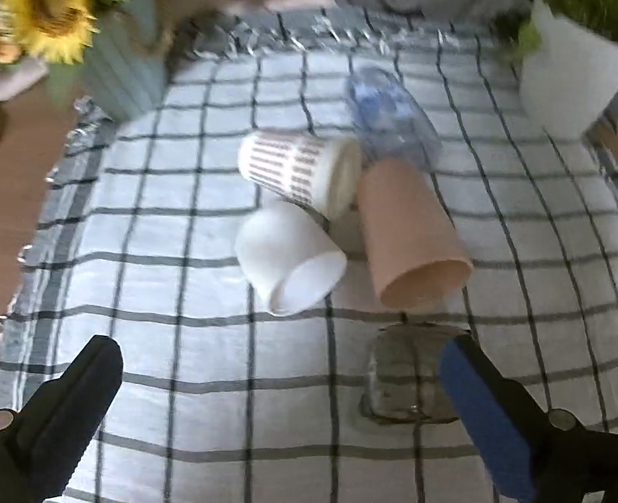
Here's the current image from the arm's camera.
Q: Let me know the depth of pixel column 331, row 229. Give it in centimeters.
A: 29.9 centimeters.
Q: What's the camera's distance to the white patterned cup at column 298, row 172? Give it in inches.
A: 11.2 inches.
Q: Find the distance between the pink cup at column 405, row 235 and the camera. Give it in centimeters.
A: 24.6 centimeters.
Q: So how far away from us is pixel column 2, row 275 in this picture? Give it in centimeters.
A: 32.8 centimeters.
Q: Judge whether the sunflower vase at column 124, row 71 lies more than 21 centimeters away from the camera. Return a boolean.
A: True
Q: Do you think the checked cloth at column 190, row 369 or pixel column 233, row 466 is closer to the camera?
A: Pixel column 233, row 466.
